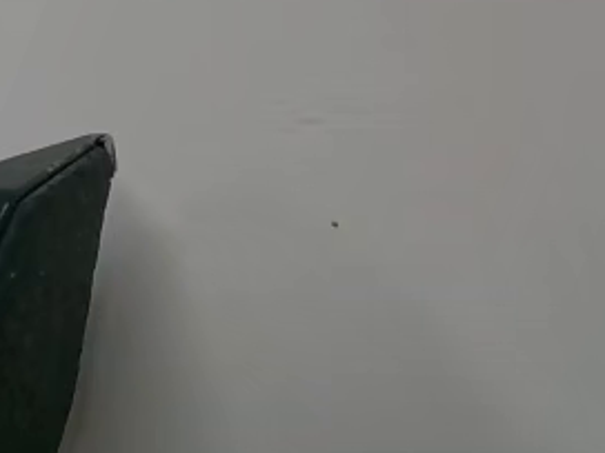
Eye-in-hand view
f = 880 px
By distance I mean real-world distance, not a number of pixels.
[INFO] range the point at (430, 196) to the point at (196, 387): 4 centimeters
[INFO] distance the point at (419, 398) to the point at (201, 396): 2 centimeters
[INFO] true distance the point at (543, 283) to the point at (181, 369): 4 centimeters
